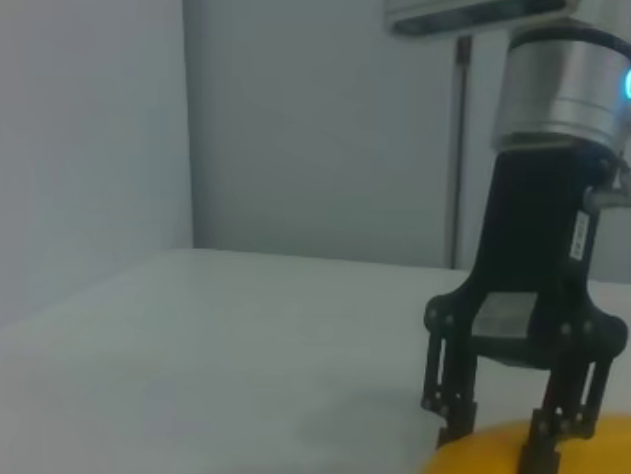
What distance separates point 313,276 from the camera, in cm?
It's roughly 98 cm from the lens.
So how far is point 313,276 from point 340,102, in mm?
About 181 mm, straight-line.
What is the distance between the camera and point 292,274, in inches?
Around 39 in.
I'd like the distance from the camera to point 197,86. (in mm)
Approximately 1111 mm.
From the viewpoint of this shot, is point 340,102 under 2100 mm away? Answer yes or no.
yes
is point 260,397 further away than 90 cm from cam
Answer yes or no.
no
